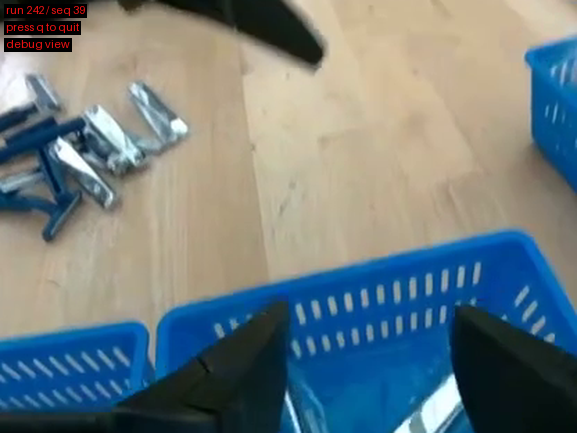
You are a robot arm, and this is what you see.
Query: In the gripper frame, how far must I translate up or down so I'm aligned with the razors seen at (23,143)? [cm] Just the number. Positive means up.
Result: +0.7
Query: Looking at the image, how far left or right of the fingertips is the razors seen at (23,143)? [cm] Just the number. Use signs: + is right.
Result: -24.0
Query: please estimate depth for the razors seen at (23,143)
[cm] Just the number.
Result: 33.7
